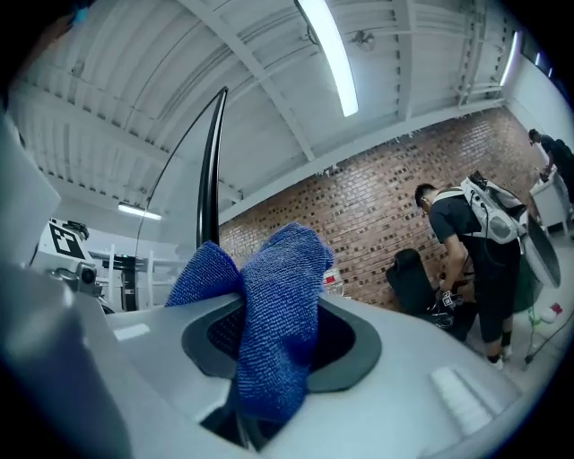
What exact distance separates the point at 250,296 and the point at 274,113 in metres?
1.775

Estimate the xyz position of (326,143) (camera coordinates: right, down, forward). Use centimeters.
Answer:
(65.2, -125.0, 178.1)

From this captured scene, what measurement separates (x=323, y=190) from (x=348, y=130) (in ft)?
3.325

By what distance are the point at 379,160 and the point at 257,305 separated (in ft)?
6.644

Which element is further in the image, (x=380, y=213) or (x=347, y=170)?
(x=347, y=170)

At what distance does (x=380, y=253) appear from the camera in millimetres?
1219

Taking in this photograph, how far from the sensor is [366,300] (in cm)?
117.6

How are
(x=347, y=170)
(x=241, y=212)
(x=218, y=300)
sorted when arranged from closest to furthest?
(x=218, y=300), (x=347, y=170), (x=241, y=212)

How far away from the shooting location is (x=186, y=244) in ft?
10.329

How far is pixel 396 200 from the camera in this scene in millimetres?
1231

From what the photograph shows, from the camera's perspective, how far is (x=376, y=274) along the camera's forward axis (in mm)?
1194

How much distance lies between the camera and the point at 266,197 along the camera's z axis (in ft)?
6.838

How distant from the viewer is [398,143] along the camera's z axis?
4.254 ft

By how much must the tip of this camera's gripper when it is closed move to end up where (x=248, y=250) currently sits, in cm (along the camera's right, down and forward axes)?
(-51.6, 29.7, 192.0)

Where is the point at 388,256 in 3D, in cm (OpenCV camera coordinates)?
(108.4, 29.9, 117.2)

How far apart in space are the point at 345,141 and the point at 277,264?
224.0cm

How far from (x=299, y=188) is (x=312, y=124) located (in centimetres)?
87.7

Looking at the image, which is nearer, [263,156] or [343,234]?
[343,234]

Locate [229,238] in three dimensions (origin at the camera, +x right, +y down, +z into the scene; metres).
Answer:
(-0.952, 0.197, 2.300)

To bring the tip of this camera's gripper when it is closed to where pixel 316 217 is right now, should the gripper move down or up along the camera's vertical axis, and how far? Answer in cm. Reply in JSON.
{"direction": "up", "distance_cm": 18.2}

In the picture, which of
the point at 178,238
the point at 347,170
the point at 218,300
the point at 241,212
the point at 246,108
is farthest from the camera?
the point at 178,238

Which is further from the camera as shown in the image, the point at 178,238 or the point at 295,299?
the point at 178,238

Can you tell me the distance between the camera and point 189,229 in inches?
118.37

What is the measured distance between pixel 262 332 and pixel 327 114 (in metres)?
2.026

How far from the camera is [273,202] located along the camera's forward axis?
201.5 cm

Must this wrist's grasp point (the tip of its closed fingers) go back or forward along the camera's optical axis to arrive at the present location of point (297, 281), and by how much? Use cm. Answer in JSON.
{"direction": "back", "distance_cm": 2.5}

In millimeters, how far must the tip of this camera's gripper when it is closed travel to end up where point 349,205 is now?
1614
